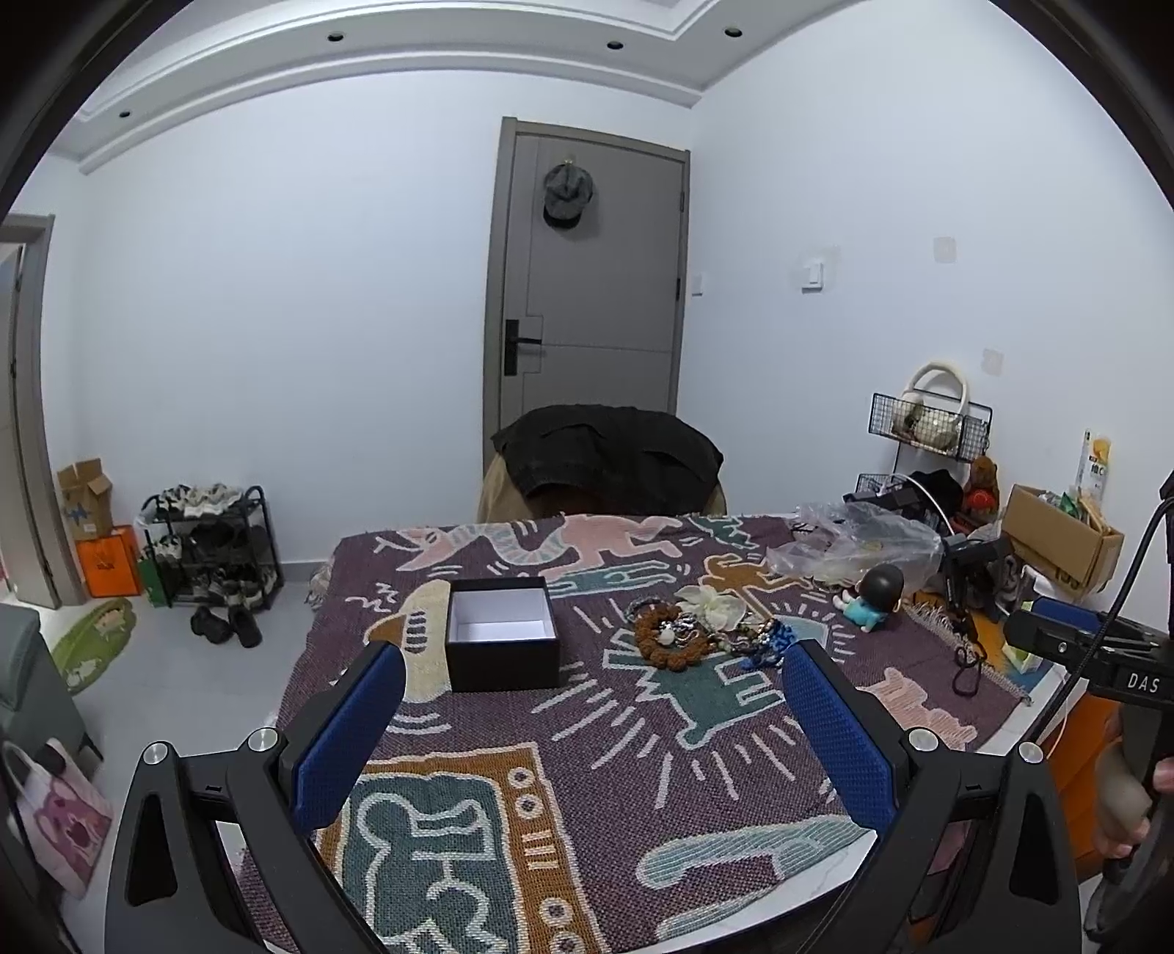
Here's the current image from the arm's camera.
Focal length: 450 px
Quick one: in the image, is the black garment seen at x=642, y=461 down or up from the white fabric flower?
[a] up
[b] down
a

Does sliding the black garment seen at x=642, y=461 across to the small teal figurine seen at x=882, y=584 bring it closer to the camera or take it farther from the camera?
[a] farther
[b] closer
b

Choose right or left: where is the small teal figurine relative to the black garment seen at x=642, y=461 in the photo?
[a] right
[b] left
a

